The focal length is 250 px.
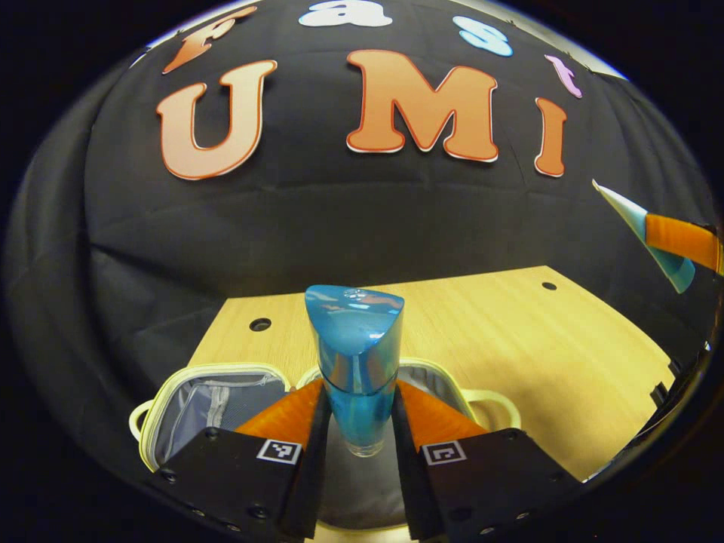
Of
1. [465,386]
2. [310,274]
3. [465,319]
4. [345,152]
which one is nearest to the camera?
[465,386]

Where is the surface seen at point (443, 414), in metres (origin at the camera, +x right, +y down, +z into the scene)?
(0.039, 0.078, 0.092)

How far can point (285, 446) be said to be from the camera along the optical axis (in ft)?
0.201

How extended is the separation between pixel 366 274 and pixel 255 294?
0.344 meters

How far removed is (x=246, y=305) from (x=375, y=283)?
0.399m

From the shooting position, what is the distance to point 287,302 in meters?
0.683

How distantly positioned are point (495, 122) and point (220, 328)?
3.183 ft

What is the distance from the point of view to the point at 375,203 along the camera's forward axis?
56.6cm

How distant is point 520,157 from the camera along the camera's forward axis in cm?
51.9

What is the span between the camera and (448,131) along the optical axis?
467mm

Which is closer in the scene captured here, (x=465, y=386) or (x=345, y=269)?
(x=465, y=386)

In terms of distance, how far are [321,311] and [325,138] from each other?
1.652 feet

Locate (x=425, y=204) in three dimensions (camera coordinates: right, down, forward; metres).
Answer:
(0.164, -0.195, 0.585)

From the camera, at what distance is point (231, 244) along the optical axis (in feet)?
1.850

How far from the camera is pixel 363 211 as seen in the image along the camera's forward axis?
0.575m

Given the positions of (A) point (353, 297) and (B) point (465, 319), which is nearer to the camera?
(A) point (353, 297)

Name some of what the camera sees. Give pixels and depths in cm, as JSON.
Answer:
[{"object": "blue bottle", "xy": [355, 354], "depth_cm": 8.1}, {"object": "counter", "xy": [529, 339], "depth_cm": 45.7}, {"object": "suitcase", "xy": [212, 403], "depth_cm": 28.8}]

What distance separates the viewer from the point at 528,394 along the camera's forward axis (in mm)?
313
